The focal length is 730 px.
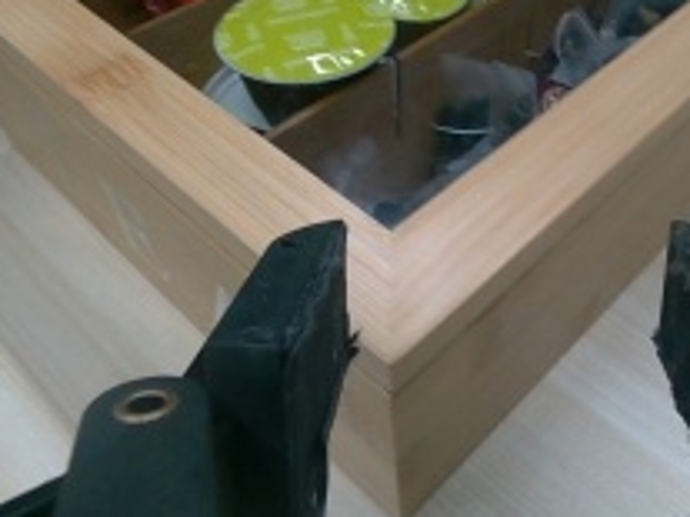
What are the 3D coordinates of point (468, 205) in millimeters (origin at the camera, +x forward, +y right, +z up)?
(160, 28, 12)

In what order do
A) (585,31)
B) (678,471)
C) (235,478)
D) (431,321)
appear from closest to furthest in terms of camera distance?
(235,478) < (431,321) < (678,471) < (585,31)

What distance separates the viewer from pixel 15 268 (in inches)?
10.90

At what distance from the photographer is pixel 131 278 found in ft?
0.882

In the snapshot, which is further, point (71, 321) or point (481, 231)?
point (71, 321)

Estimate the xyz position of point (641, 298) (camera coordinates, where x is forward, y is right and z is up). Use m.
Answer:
(0.243, 0.104, -0.014)

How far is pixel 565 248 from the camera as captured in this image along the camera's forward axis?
0.173 meters

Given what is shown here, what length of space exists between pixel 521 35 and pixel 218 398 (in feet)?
0.714

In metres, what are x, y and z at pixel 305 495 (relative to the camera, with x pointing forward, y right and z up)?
(0.077, -0.004, -0.024)

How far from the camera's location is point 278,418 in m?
0.071

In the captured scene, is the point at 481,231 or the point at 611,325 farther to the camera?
the point at 611,325

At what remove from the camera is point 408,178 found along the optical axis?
9.94 inches

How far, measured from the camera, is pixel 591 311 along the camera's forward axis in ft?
0.741

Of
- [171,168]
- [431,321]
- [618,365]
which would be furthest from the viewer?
[618,365]

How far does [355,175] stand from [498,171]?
0.072 meters

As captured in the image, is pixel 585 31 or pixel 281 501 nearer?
pixel 281 501

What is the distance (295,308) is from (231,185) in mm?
99

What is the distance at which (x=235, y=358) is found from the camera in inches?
2.77

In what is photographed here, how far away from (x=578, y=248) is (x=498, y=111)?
0.166ft

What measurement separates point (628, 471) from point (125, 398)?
0.177 m

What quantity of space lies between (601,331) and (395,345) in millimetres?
124

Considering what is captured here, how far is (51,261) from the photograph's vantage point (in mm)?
277

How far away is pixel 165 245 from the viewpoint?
21.6 cm
